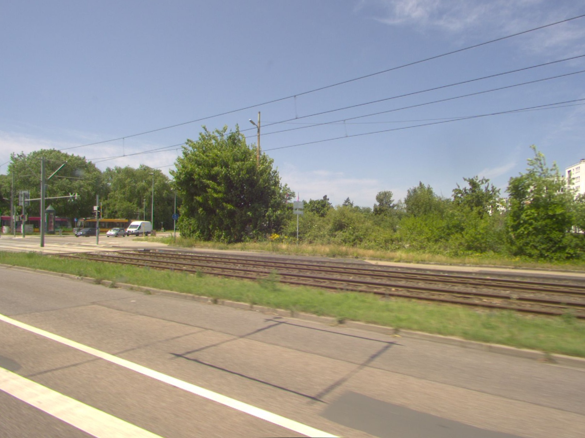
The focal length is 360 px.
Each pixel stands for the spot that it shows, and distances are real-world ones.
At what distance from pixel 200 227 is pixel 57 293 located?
2609cm

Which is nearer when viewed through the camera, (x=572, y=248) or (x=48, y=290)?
(x=48, y=290)

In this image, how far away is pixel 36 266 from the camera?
13181 mm

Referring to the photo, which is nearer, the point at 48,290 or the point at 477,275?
the point at 48,290

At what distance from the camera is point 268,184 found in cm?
3036

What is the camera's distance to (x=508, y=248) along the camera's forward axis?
63.0 ft

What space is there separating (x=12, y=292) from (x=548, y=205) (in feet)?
70.5

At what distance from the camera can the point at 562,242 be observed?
17.3 metres

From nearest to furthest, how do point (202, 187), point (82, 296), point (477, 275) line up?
point (82, 296), point (477, 275), point (202, 187)

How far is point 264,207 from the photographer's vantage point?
30.0 m

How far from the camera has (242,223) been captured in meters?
31.2

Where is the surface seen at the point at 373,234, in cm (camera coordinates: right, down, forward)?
(547, 102, 2404)

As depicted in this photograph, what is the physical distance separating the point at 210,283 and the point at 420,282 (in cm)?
710

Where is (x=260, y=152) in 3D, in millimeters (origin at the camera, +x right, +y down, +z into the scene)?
(-2795, -5506, 31105)

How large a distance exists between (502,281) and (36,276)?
15127 mm

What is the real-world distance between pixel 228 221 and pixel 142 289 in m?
22.4

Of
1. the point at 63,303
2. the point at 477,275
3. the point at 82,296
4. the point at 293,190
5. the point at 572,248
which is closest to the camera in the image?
the point at 63,303

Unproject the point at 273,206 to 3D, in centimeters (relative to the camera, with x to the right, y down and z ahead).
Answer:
(-162, -100, 3038)

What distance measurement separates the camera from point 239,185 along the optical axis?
29.7 m

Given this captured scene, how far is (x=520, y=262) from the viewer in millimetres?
17481

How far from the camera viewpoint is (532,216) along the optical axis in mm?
18146

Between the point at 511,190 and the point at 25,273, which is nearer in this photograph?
the point at 25,273

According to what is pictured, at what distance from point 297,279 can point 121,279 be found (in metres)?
5.56
